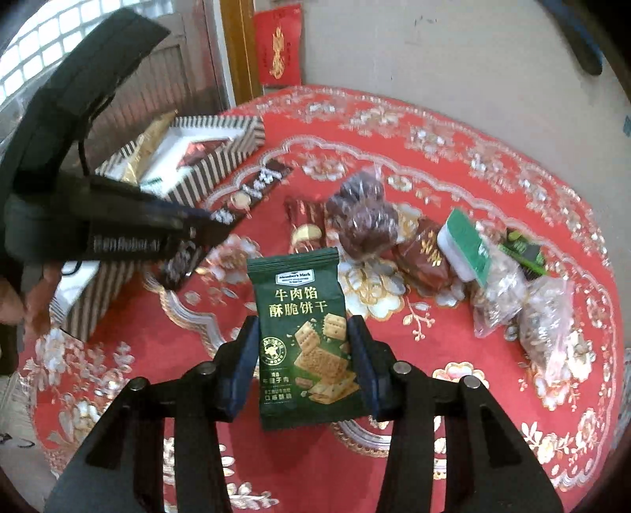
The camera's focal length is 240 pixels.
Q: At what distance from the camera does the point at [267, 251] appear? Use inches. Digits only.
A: 7.6
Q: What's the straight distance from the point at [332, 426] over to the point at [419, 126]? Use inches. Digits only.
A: 17.7
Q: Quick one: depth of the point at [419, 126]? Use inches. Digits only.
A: 13.8
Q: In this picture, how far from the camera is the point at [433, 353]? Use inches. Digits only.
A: 5.4
